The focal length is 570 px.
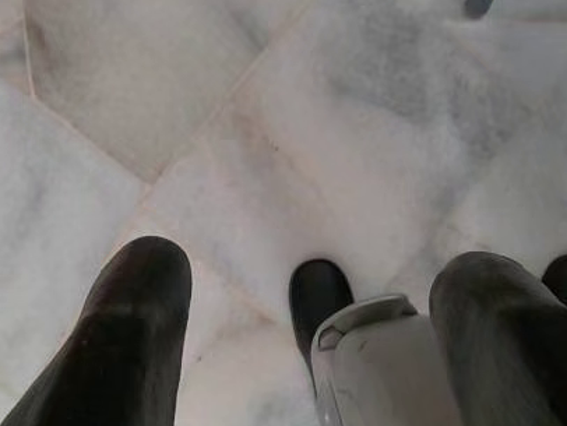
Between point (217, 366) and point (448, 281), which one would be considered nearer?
point (448, 281)

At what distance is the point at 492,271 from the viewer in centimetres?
9.3

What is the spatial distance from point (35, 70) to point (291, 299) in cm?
38.8

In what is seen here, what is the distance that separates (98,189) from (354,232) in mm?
292

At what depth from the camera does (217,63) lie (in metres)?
0.65

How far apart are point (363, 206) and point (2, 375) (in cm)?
45.7

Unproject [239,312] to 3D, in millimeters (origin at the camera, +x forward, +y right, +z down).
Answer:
(630, -50, 112)

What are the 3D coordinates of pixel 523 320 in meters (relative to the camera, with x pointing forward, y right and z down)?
(0.076, 0.032, 0.015)

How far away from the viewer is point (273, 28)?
64.7 centimetres

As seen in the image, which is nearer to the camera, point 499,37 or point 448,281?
point 448,281

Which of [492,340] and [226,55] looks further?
[226,55]

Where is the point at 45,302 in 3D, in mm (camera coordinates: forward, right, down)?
(635, -273, 102)

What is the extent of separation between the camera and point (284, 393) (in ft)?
2.04

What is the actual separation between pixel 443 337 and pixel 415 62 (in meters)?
0.59

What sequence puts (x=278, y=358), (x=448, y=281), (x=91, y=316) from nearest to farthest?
(x=91, y=316) → (x=448, y=281) → (x=278, y=358)

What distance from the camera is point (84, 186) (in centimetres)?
64.0

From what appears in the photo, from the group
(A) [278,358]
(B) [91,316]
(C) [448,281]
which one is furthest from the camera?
(A) [278,358]

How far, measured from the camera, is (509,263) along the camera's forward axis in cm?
10.0

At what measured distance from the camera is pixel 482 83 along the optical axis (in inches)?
25.35

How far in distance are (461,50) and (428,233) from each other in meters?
0.21

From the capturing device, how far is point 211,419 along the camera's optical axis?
24.52 inches

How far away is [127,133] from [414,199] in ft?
1.08

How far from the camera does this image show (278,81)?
64.5 centimetres
